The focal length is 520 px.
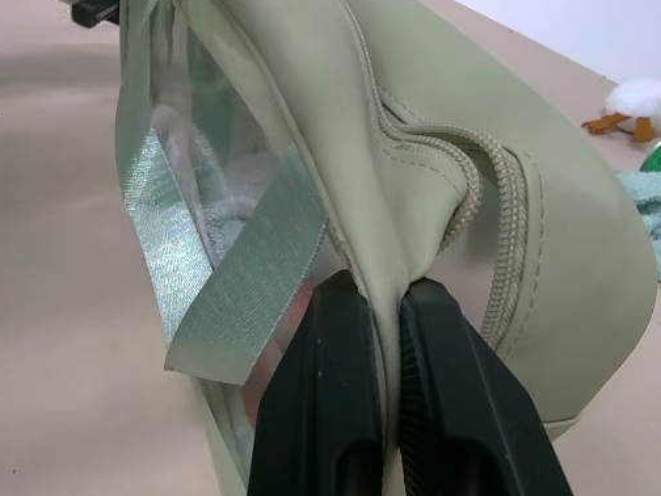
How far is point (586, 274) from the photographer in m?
0.10

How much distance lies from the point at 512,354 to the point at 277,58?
0.07 metres

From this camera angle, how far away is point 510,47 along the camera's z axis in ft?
2.20

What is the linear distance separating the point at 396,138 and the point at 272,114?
0.091ft

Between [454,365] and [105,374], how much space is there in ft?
0.62

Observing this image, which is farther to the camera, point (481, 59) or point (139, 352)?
point (139, 352)

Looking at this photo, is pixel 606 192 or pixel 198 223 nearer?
pixel 606 192

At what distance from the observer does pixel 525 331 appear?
0.10 meters

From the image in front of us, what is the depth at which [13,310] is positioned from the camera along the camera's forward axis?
228 mm

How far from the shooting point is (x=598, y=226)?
3.94 inches

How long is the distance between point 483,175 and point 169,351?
0.296 feet

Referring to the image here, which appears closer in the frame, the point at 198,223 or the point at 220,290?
the point at 220,290

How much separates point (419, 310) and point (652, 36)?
69.5 centimetres

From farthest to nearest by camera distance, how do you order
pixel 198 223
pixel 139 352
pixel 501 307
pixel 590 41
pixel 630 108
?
pixel 590 41, pixel 630 108, pixel 139 352, pixel 198 223, pixel 501 307

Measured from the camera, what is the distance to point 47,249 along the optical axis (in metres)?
0.26

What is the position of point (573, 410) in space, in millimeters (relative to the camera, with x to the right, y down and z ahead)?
(56, 37, 120)

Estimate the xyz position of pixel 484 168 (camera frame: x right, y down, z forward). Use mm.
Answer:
(30, -15, 101)

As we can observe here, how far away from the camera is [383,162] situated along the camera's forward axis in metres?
0.10

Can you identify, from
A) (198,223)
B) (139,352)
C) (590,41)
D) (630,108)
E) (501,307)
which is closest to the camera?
(501,307)

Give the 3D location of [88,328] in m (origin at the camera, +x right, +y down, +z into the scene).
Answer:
(-0.108, 0.036, 0.230)

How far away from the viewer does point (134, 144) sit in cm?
19.4

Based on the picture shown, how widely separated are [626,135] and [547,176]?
505mm

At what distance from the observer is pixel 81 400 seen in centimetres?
20.6
